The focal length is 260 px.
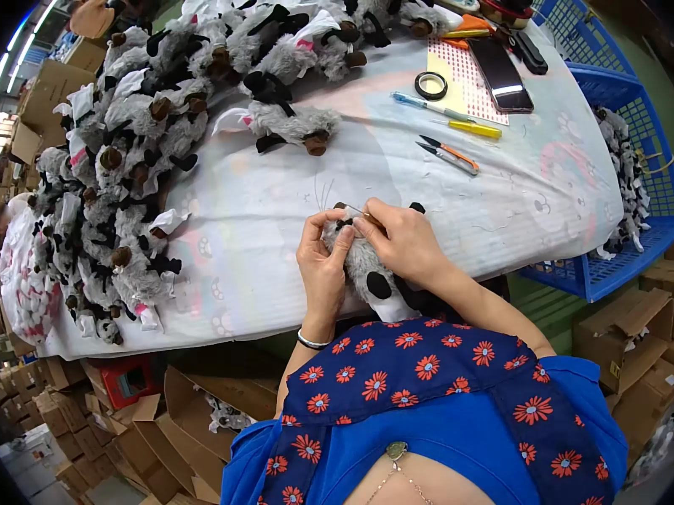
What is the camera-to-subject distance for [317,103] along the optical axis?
0.38 meters

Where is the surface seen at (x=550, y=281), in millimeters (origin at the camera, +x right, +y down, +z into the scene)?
(797, 103, 717)

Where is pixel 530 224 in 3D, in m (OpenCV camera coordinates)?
(0.294, -0.045, 0.312)

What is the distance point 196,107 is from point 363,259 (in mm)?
379

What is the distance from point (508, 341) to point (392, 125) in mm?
335

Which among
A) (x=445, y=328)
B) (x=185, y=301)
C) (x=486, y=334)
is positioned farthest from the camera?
(x=185, y=301)

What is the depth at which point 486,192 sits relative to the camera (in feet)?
1.09

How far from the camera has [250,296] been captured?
0.42 m

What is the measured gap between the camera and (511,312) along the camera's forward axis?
264 millimetres

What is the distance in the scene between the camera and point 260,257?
40.9 cm

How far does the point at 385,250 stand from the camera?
0.29m

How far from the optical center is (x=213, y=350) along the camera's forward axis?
1.73 metres

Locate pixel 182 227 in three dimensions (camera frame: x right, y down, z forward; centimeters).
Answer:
(-30.8, -5.2, 44.8)

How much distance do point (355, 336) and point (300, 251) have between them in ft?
0.40

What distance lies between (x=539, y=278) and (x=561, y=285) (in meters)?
0.15

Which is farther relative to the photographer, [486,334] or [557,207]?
[557,207]

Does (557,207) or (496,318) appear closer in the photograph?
(496,318)

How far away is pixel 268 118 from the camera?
0.33 m

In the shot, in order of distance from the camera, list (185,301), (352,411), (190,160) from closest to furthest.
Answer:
(352,411) → (190,160) → (185,301)

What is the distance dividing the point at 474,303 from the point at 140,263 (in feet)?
1.76

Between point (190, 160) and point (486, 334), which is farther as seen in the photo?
point (190, 160)

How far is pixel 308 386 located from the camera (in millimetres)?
232

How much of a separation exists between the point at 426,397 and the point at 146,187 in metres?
0.57
